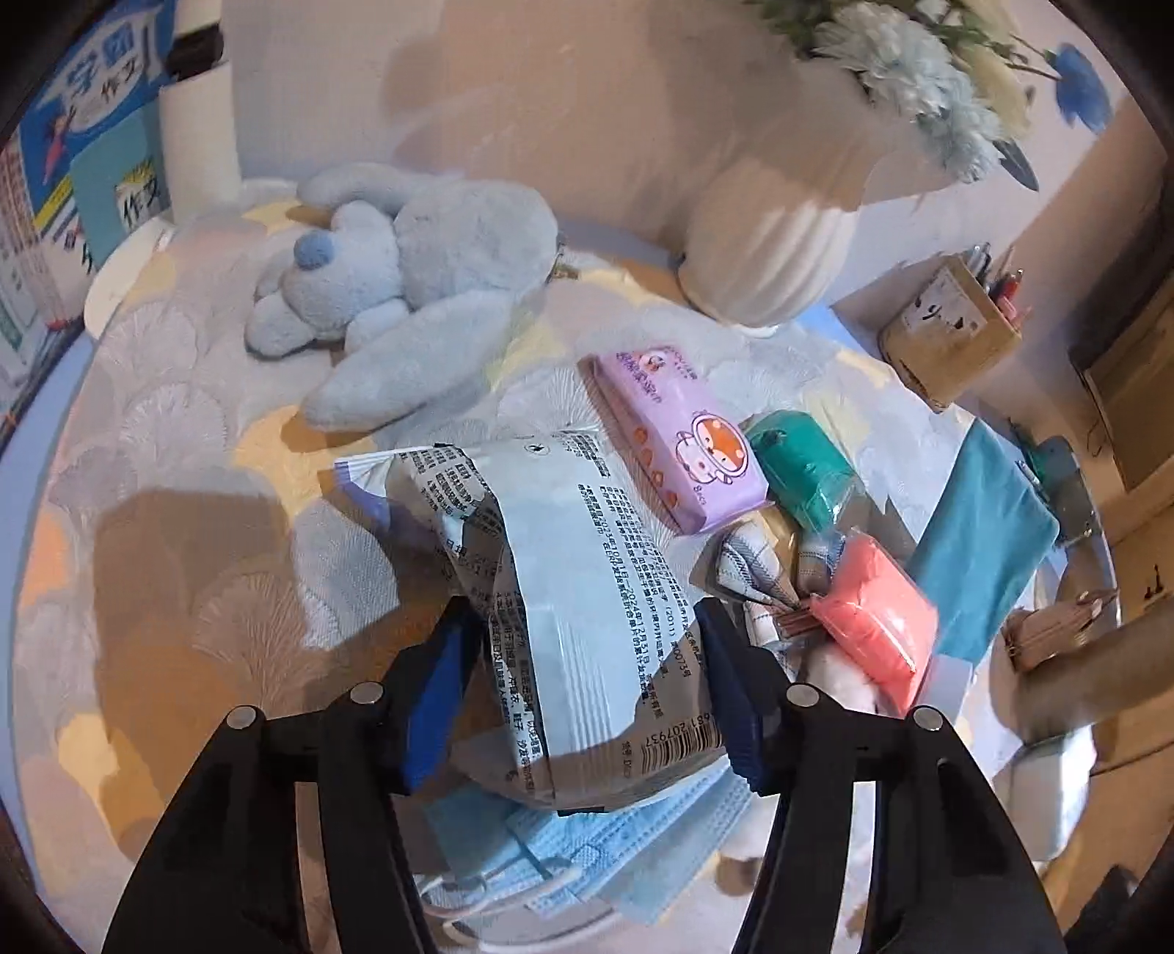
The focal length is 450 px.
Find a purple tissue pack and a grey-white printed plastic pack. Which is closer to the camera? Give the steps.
Purple tissue pack: pixel (679, 437), depth ≈ 16.5 cm
Grey-white printed plastic pack: pixel (579, 617), depth ≈ 9.3 cm
Comparison: 9.3 < 16.5
Closer to the camera: grey-white printed plastic pack
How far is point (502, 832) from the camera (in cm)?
9.3
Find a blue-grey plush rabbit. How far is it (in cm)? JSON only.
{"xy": [410, 286], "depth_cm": 14.3}
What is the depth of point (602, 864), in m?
0.093
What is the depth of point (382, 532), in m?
0.134
